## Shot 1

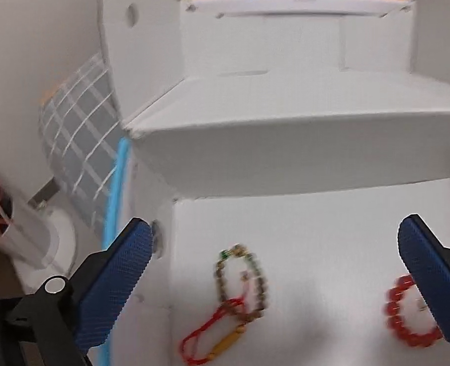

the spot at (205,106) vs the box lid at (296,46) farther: box lid at (296,46)
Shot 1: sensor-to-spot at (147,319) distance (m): 0.221
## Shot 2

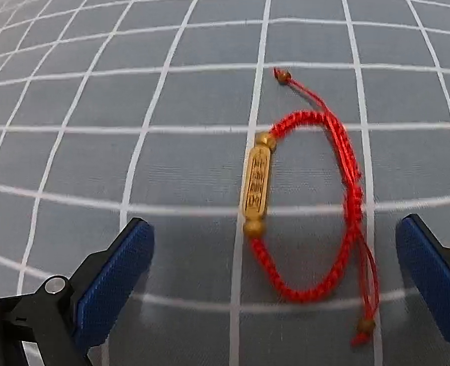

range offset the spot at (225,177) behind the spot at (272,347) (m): 0.028
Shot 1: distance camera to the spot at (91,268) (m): 0.084
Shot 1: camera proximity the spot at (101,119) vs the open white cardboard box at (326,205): open white cardboard box at (326,205)
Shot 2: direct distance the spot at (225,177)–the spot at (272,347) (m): 0.068
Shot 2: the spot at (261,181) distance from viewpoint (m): 0.114
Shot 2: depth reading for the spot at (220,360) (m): 0.096
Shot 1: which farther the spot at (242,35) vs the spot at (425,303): spot at (242,35)
